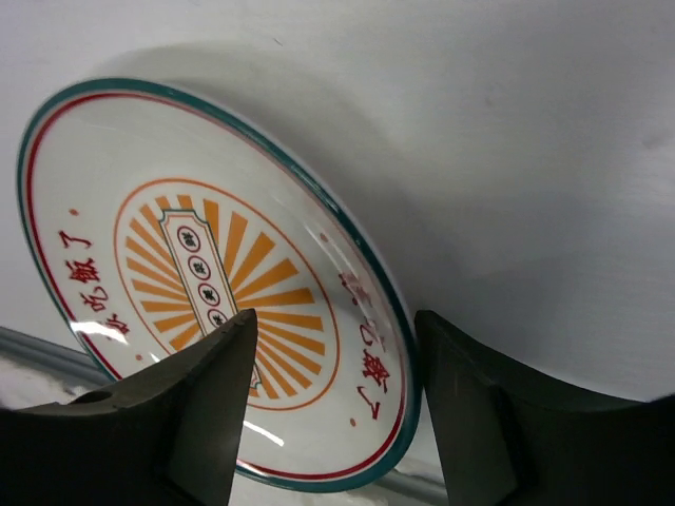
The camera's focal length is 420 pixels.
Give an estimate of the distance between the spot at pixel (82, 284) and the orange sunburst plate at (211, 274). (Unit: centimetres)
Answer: 8 centimeters
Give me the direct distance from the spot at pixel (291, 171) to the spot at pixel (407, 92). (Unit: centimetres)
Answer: 4 centimeters
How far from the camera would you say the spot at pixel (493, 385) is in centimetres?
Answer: 8 centimeters
